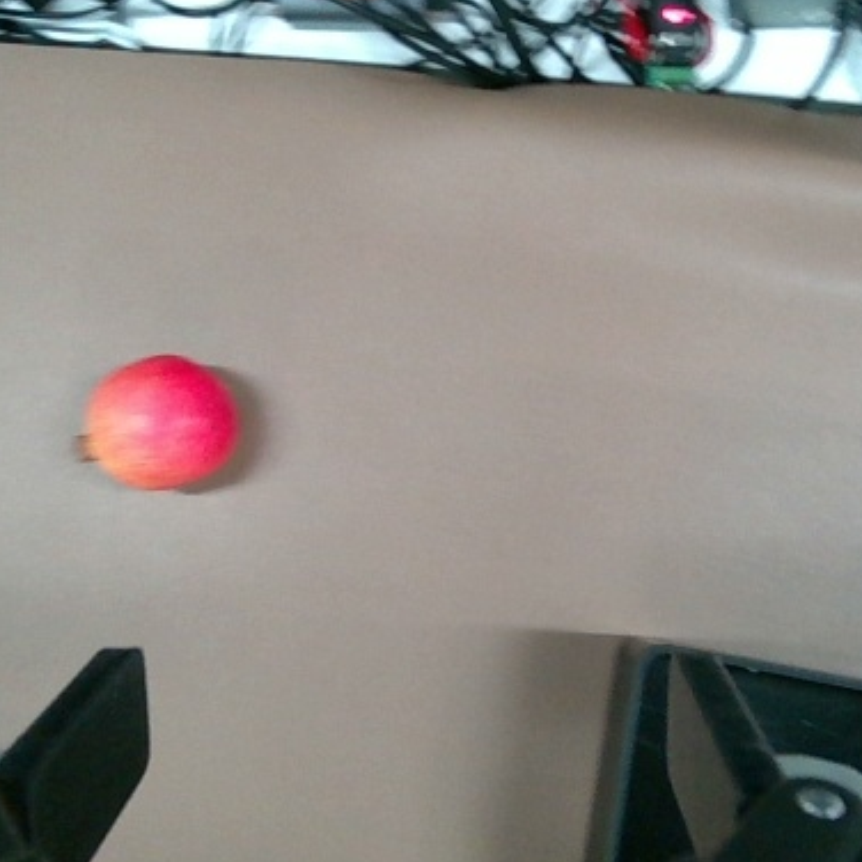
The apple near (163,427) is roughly 8.1 cm across.
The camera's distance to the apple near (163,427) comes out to 46.6 cm.
